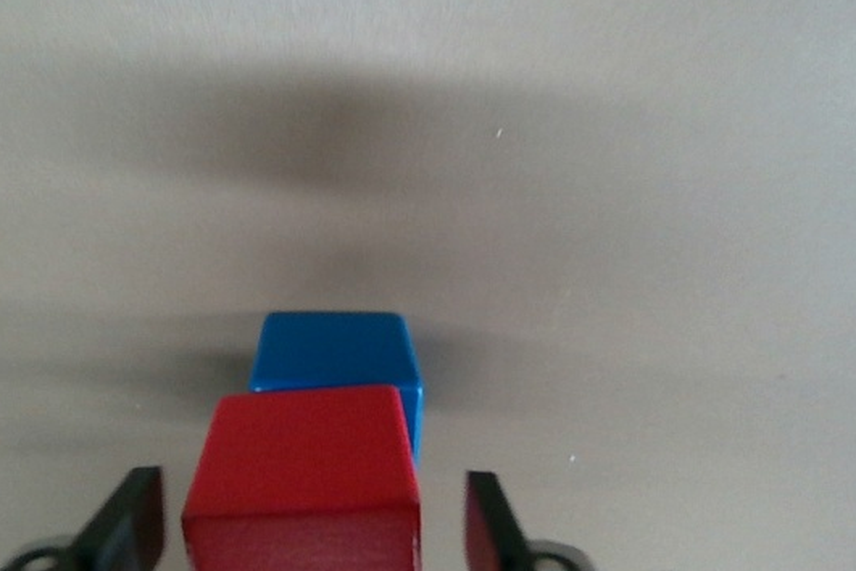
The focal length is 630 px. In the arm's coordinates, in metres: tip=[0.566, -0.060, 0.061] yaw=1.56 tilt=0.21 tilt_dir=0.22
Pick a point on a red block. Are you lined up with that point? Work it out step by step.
Red block: at (300, 521)
Going straight down, the gripper lands at: (319, 494)
Error right in the picture ≈ -0.003 m
Error up in the picture ≈ 0.022 m (measured in the arm's xy plane; from this camera angle, the point appears below the landing spot)
Picture right, in the arm's axes = (cos(yaw), sin(yaw)) = (cos(1.56), sin(1.56)) = (0.011, 1.000)
Picture up, in the arm's axes = (-sin(yaw), cos(yaw)) = (-1.000, 0.011)
Move = error right · picture right + error up · picture up = -0.003 · (0.011, 1.000) + 0.022 · (-1.000, 0.011) = (-0.022, -0.003) m
Target = tip + move = (0.566, -0.060) + (-0.022, -0.003) = (0.544, -0.063) m
Length of the move = √((-0.022)² + (-0.003)²) = 0.022 m
Lined up (within 0.02 m)? 0.022 ≥ 0.02, so no
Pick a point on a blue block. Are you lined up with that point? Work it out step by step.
Blue block: at (308, 349)
Going straight down, the gripper lands at: (319, 494)
Error right in the picture ≈ -0.002 m
Error up in the picture ≈ 0.024 m
Picture right, in the arm's axes = (cos(yaw), sin(yaw)) = (cos(1.56), sin(1.56)) = (0.011, 1.000)
Picture up, in the arm's axes = (-sin(yaw), cos(yaw)) = (-1.000, 0.011)
Move = error right · picture right + error up · picture up = -0.002 · (0.011, 1.000) + 0.024 · (-1.000, 0.011) = (-0.024, -0.002) m
Target = tip + move = (0.566, -0.060) + (-0.024, -0.002) = (0.542, -0.062) m
Length of the move = √((-0.024)² + (-0.002)²) = 0.024 m
Lined up (within 0.02 m)? 0.024 ≥ 0.02, so no
